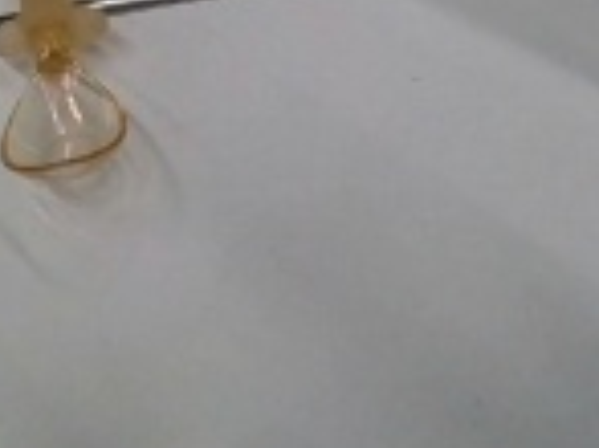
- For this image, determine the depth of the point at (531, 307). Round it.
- 0.17 meters
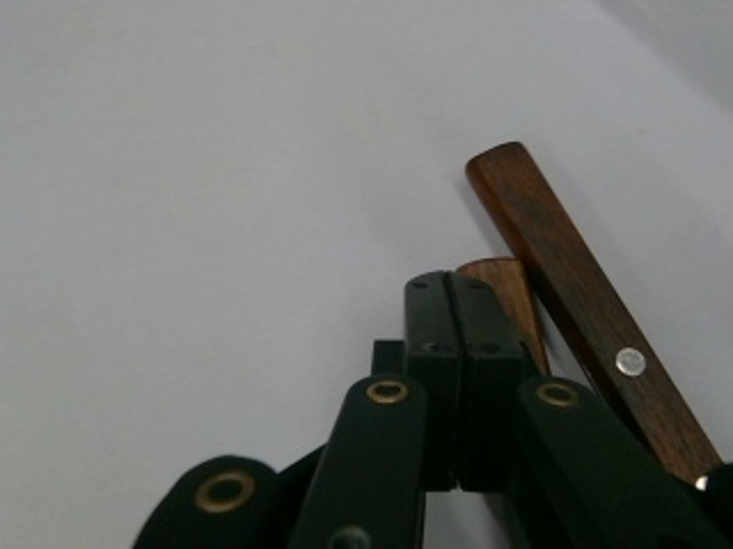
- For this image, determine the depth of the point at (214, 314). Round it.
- 0.12 meters
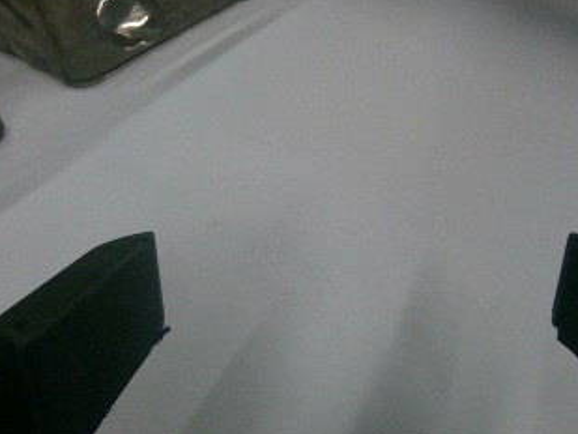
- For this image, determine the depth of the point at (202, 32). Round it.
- 0.25 meters
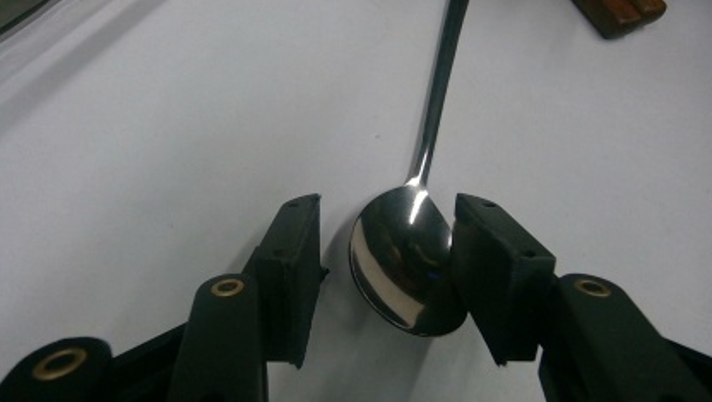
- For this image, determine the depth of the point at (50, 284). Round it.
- 0.10 meters
